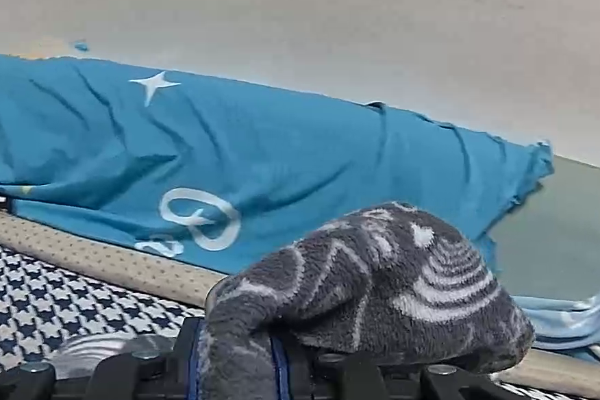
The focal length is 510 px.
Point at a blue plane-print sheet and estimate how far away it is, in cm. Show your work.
Location: (188, 167)
Edges: (175, 257), (205, 77)
Size in the image = sqrt((205 - 175)^2 + (257 - 77)^2) = 182 px
Physical size: about 16.6 cm
Depth = focal length * physical size / size in the image = 510 * 16.6 / 182 = 46.5 cm
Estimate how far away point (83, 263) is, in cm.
43.2
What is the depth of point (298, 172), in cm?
41.3
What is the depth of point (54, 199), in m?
0.46
